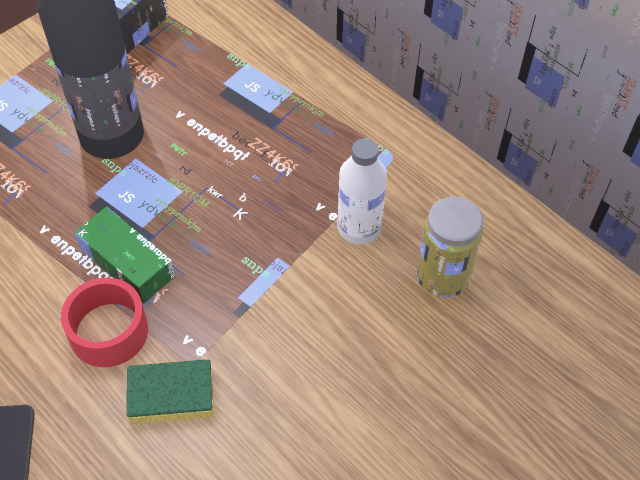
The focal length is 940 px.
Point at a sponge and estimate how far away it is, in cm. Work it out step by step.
Position in the image: (169, 391)
Edges: (127, 395), (212, 388)
Size in the image = √((212 − 127)² + (395 − 388)²) = 85 px
Physical size ≈ 9.4 cm
Depth = focal length × physical size ÷ size in the image = 940 × 9.4 ÷ 85 = 104.0 cm
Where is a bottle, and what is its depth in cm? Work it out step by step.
Position in the image: (361, 194)
Edges: (339, 190), (384, 192)
Size in the image = √((384 − 339)² + (192 − 190)²) = 45 px
Physical size ≈ 5.3 cm
Depth = focal length × physical size ÷ size in the image = 940 × 5.3 ÷ 45 = 110.7 cm
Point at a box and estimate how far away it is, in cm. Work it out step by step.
Position in the image: (125, 253)
Edges: (88, 222), (163, 286)
Size in the image = √((163 − 88)² + (286 − 222)²) = 99 px
Physical size ≈ 12.3 cm
Depth = focal length × physical size ÷ size in the image = 940 × 12.3 ÷ 99 = 116.8 cm
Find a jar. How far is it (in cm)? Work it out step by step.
Position in the image: (449, 246)
Edges: (422, 241), (477, 252)
Size in the image = √((477 − 422)² + (252 − 241)²) = 56 px
Physical size ≈ 6.3 cm
Depth = focal length × physical size ÷ size in the image = 940 × 6.3 ÷ 56 = 105.8 cm
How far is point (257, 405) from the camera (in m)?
1.06
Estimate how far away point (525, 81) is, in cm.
141.9
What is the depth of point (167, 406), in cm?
103.6
